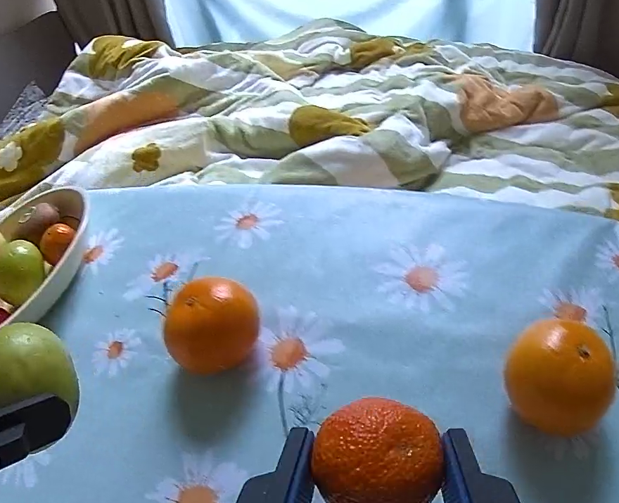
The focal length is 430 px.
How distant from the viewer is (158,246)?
349mm

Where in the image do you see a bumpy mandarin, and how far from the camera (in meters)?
(378, 459), 0.093 meters

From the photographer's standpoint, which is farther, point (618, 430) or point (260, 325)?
point (260, 325)

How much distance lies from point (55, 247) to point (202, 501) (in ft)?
0.851

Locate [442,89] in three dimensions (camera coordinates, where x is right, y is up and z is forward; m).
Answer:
(0.235, 0.313, 0.747)

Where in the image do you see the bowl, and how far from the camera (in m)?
[69, 261], 0.320 m

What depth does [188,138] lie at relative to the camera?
808 millimetres

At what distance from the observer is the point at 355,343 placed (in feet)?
0.804

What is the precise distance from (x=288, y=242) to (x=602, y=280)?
0.740 feet

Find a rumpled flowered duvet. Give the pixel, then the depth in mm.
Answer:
(373,112), 822 mm

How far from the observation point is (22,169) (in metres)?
0.883

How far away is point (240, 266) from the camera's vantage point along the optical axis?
12.24 inches

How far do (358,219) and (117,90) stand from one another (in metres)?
0.937

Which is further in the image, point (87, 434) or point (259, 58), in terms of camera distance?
point (259, 58)

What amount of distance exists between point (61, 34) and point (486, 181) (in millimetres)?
1706

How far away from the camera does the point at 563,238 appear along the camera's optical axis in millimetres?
276

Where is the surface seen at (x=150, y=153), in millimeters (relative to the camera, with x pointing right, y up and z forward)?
(-319, 203, 811)

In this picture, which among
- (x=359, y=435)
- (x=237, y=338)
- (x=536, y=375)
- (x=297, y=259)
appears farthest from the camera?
(x=297, y=259)

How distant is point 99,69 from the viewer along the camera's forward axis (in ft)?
3.460

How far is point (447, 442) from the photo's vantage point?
0.100 metres
